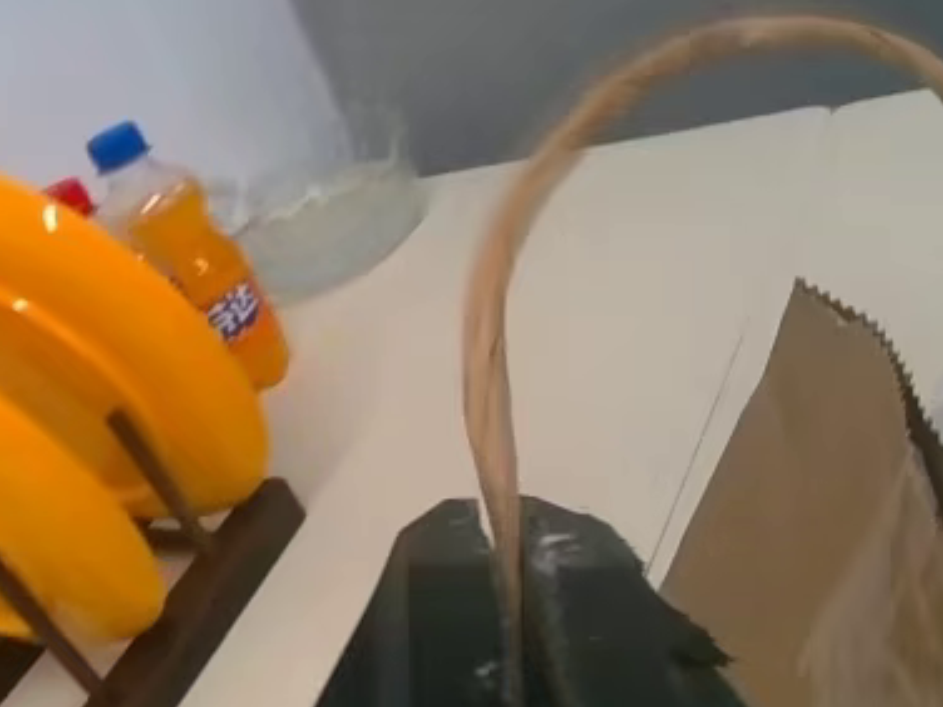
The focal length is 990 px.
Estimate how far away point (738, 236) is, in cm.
48.0
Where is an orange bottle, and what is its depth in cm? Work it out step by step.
Pixel: (154, 209)
Edges: (90, 139), (288, 349)
Apparent span = √((288 - 90)² + (349 - 139)²) = 289 px
Actual span ≈ 15.1 cm
Depth = focal length · actual span / apparent span = 990 · 15.1 / 289 = 51.7 cm
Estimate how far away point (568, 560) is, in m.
0.076
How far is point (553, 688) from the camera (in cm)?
6.5
